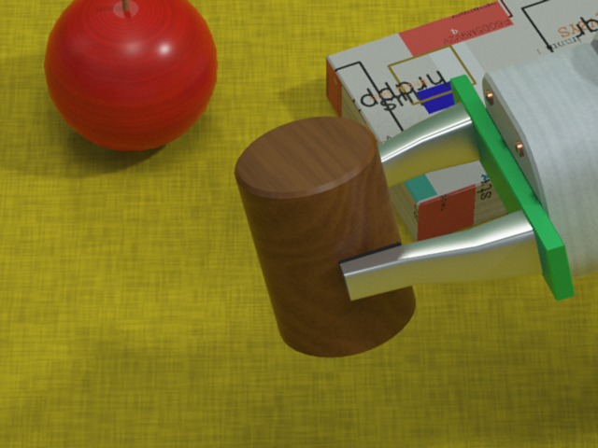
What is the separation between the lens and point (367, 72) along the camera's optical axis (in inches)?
38.21

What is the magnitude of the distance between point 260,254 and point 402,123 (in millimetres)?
216

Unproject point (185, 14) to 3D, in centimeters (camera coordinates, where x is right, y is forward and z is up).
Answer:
(-4.4, 94.8, 8.1)

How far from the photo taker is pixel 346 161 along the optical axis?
2.400 feet

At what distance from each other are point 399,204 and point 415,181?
0.018 m

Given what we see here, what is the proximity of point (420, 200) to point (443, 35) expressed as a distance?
8.7 cm

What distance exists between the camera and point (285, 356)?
91.2 cm

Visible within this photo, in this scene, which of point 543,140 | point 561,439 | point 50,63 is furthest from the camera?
point 50,63

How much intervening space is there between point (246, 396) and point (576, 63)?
0.695ft

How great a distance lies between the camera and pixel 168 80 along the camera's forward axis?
3.073ft

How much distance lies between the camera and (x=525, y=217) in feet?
2.385

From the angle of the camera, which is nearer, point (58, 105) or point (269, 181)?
point (269, 181)

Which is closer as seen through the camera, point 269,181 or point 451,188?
point 269,181

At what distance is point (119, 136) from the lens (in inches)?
37.29

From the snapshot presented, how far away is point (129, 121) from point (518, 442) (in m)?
0.194

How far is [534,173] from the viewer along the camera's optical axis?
725 millimetres

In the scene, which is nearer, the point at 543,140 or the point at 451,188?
the point at 543,140

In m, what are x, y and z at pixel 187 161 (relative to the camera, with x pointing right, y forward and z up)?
(-0.044, 0.974, 0.025)

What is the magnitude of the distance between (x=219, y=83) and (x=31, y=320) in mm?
139

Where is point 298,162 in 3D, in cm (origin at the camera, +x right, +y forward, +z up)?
(0.0, 73.7, 1.8)

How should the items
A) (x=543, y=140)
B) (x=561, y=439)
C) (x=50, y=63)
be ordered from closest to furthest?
(x=543, y=140), (x=561, y=439), (x=50, y=63)

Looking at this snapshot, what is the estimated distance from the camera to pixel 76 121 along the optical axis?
95.0cm

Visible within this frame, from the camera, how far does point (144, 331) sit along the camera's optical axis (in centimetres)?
92.1
